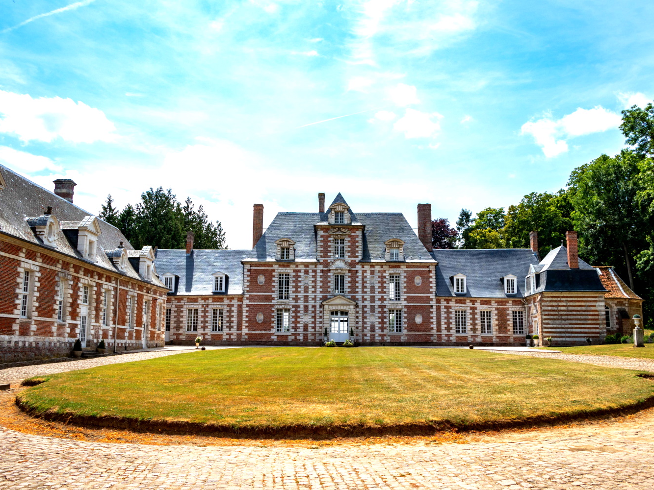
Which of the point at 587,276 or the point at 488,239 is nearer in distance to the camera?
the point at 587,276

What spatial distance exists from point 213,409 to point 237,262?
36891mm

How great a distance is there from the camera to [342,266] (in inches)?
1665

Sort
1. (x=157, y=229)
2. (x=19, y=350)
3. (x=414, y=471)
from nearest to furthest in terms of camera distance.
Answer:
(x=414, y=471) → (x=19, y=350) → (x=157, y=229)

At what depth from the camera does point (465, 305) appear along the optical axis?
139 feet

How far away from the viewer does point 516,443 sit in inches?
323

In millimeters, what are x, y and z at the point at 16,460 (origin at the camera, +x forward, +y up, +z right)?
(7146, -2915, -4188)

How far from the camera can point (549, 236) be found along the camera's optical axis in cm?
5280

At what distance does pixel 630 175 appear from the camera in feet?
154

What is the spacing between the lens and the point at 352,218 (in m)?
43.5

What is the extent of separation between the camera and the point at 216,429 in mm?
8858

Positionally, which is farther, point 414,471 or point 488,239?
point 488,239

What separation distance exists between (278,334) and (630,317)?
86.4 ft

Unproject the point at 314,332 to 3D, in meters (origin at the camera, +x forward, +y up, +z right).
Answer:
(41.75, -7.01, -0.97)

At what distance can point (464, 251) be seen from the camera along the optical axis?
148ft

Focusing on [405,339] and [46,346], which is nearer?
[46,346]

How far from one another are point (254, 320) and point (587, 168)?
122ft

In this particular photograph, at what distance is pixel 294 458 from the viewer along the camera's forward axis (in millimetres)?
7426

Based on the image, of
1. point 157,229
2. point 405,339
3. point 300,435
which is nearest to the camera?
point 300,435

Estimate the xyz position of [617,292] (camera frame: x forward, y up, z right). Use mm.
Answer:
(37394, -3443, 21099)

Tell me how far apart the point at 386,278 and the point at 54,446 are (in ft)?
116

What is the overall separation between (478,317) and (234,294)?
65.3 feet

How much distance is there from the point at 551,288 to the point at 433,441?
31247 millimetres
